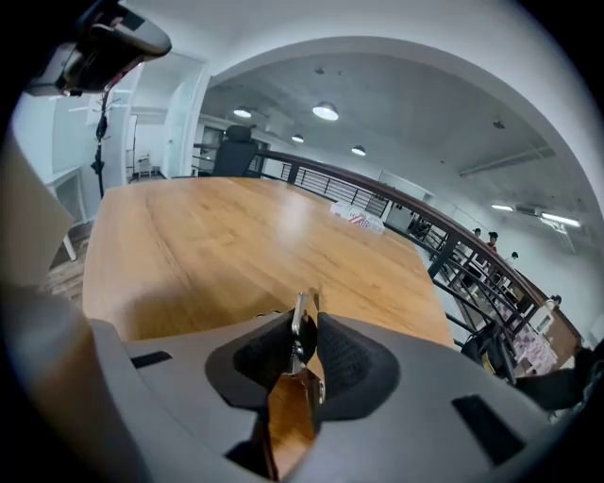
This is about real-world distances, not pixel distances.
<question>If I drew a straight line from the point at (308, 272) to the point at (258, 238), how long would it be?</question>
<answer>It comes to 5.1 in.</answer>
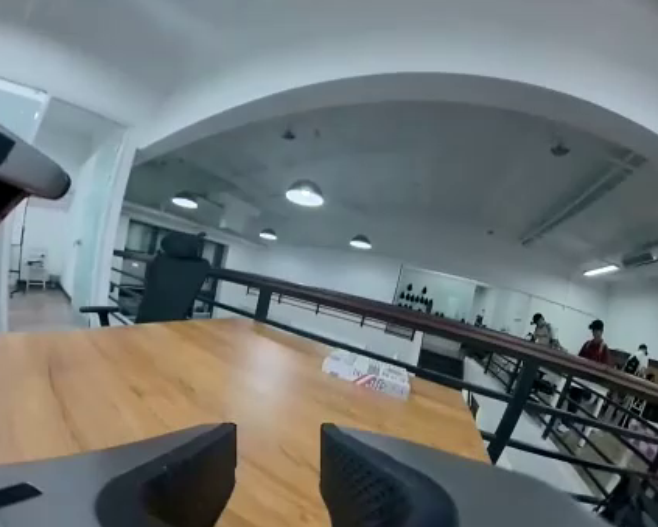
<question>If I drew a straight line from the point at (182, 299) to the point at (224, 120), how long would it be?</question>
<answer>It comes to 78.6 in.</answer>
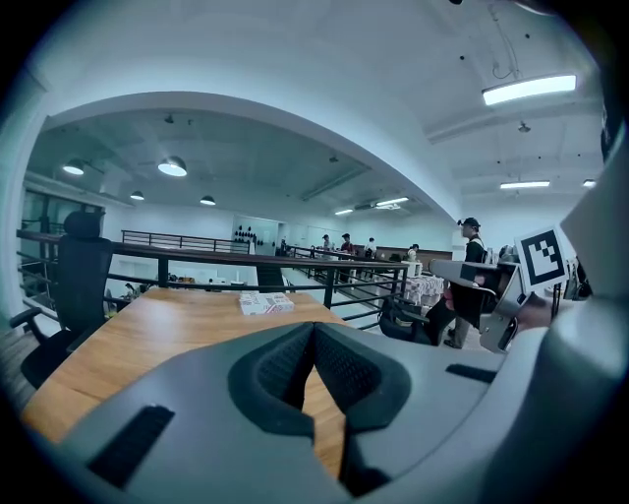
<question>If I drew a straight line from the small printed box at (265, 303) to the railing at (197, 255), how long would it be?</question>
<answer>It comes to 24.1 in.</answer>
